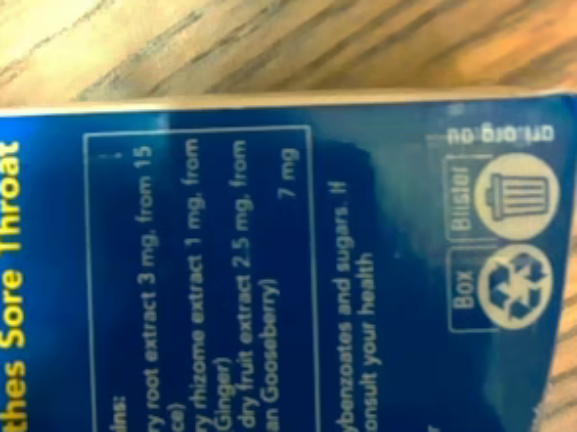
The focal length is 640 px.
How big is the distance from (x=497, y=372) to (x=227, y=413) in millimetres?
27

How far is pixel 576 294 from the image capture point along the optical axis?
105mm

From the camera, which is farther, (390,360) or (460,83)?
(460,83)

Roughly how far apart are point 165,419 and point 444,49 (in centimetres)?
6.6

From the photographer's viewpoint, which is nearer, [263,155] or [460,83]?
[263,155]

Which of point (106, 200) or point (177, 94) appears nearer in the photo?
point (106, 200)

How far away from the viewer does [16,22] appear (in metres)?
0.089

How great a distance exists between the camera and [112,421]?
0.062m

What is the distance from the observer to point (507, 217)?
0.211 feet

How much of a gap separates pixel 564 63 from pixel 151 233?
0.228ft

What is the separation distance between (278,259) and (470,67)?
51 mm

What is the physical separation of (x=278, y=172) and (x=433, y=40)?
46mm

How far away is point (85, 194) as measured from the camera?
0.193 feet

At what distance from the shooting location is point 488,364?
6.6 cm

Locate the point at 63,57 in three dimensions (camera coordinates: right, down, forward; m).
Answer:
(-0.033, -0.023, 0.091)

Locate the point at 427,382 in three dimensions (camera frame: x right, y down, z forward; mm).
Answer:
(14, 17, 65)

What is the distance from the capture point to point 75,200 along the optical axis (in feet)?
0.193

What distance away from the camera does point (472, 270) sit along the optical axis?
0.064m

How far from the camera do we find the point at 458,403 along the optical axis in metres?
0.066

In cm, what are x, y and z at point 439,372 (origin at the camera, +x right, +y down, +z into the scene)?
(1.5, 1.6, 6.5)
